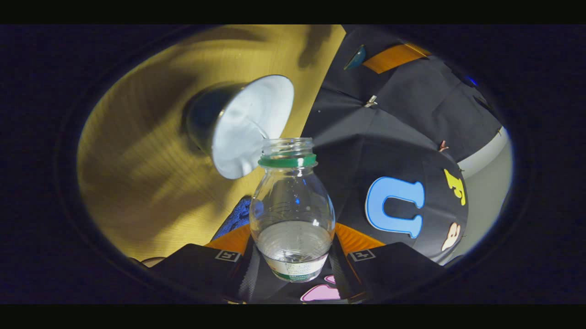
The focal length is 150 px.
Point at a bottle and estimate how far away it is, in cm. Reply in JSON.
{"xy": [291, 208], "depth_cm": 9.0}
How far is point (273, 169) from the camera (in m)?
0.09
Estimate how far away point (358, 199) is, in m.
0.51
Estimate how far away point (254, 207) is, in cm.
9.8
